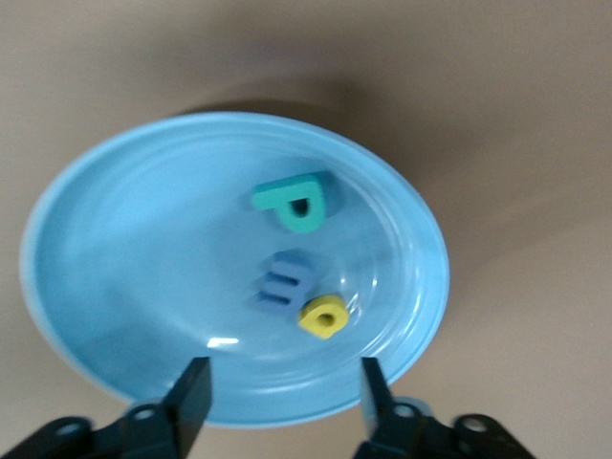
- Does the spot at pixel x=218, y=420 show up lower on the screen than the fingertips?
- Yes
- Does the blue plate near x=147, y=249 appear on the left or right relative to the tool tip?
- Left
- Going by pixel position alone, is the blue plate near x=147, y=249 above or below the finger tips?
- Above
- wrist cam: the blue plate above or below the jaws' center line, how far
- 2.1 inches up
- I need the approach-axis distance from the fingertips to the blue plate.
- 0.8 inches
